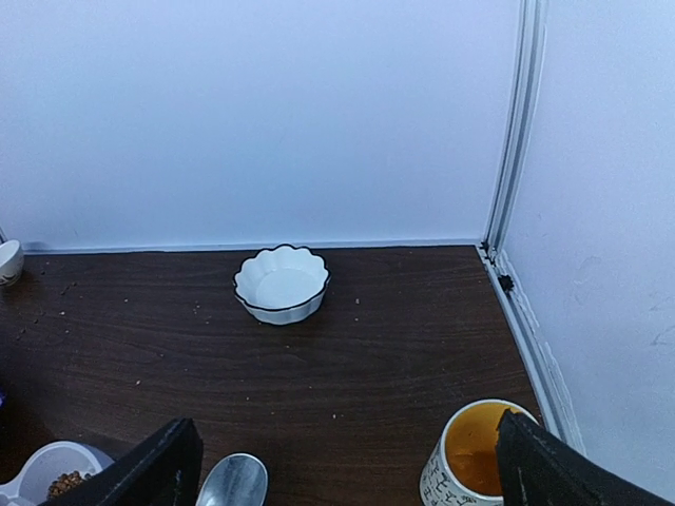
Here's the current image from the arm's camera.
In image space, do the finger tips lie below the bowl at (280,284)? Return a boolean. True.
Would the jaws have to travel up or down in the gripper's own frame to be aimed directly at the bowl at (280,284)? Down.
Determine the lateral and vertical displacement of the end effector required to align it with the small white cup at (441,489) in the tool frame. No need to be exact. 8 centimeters to the right, 18 centimeters down.
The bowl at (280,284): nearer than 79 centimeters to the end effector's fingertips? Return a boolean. True
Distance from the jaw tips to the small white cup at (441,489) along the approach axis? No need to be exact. 8 centimeters.
